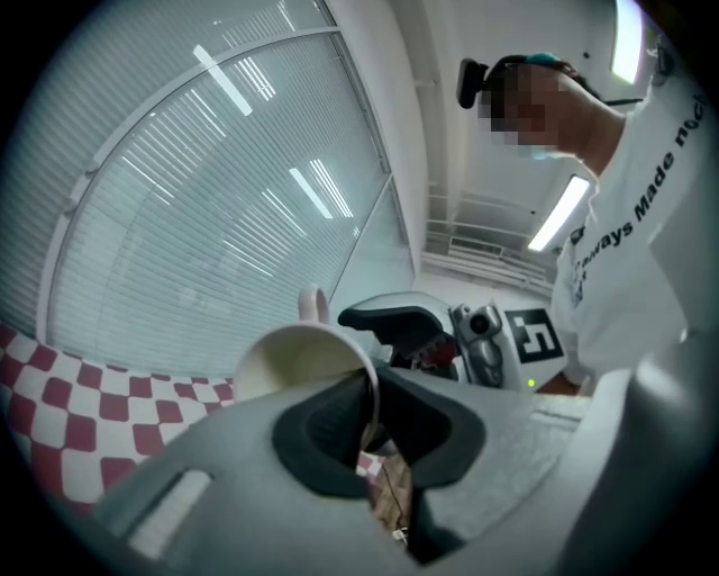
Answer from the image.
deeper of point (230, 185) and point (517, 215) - Point (517, 215)
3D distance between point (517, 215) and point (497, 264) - 0.88 metres
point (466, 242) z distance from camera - 2.52 metres
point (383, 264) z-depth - 1.62 metres
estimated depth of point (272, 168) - 0.50 metres
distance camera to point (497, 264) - 2.46 metres
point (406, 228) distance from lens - 1.89 metres
